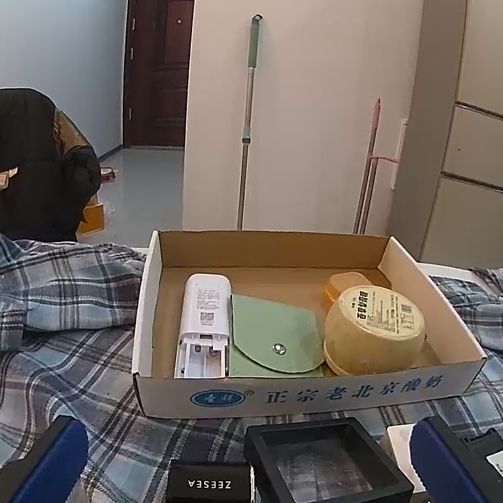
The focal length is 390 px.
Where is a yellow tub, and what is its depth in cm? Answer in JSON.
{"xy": [374, 328], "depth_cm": 24.6}
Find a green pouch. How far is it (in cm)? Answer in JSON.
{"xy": [273, 337], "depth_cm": 28.2}
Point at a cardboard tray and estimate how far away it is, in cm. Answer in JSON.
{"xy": [314, 392], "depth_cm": 22.7}
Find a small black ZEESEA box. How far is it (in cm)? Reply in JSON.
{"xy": [210, 487], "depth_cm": 16.5}
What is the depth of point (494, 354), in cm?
31.0
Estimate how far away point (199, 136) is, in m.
1.546
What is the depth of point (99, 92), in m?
3.135
